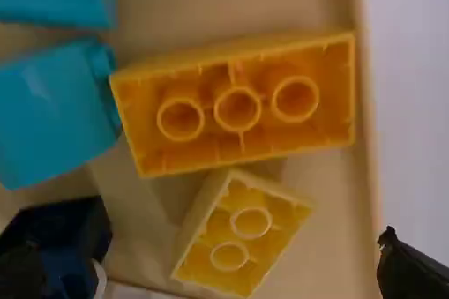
Relative to the jaws, the side-to-side position of the orange brick at pixel (321, 88) is 0.032 meters to the right.
The side-to-side move that centers the gripper on the smaller yellow brick at pixel (251, 240) is 0.014 meters to the right.
In the wrist camera image, pointing straight at the orange brick at pixel (321, 88) requires the gripper to move up.
The z-distance from the camera to the smaller yellow brick at pixel (251, 240) is 0.124 meters.
Seen from the camera, the orange brick at pixel (321, 88) lies at a depth of 0.100 meters.
